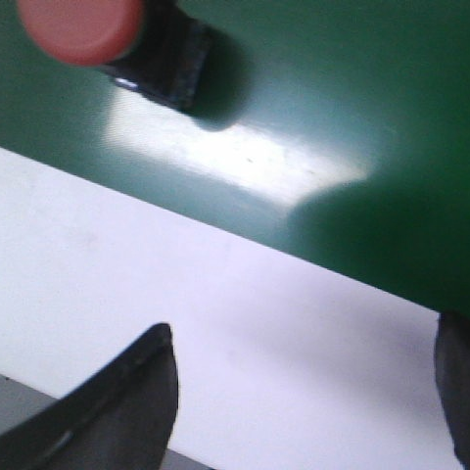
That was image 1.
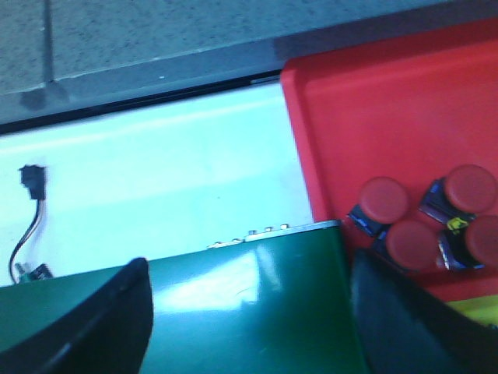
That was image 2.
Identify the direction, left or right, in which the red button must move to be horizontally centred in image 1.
Right.

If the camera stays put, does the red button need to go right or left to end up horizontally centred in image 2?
Left.

